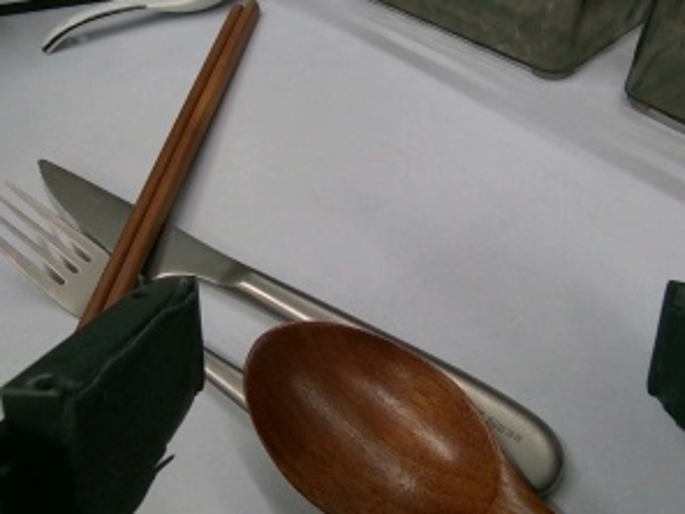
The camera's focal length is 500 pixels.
Along the camera's viewing axis, pixel column 433, row 512 is 10.5 cm out.
Along the camera's viewing axis, pixel column 524, row 100 is 20.4 cm out.
Along the camera's viewing axis, pixel column 327, row 371 is 12.2 cm out.
Along the camera's viewing axis, pixel column 484, row 410 is 12.4 cm out.
Along the camera's viewing axis, pixel column 531, row 348 is 13.8 cm out.
Along the camera's viewing axis, pixel column 332, row 100 is 23.0 cm out.
